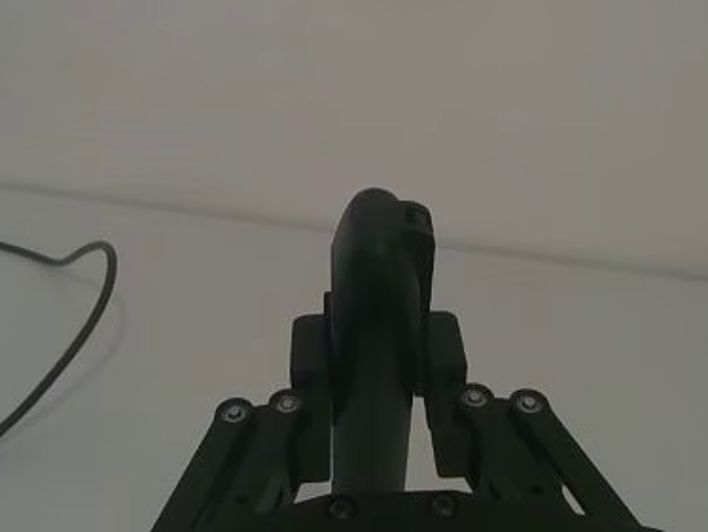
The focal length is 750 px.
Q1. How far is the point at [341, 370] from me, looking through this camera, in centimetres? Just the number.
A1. 16

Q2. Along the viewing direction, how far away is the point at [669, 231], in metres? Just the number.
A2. 0.49

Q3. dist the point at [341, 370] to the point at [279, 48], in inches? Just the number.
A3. 14

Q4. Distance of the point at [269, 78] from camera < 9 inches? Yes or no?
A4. no

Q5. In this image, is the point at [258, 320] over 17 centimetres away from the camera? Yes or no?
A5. yes

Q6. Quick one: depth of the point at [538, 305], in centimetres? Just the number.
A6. 43

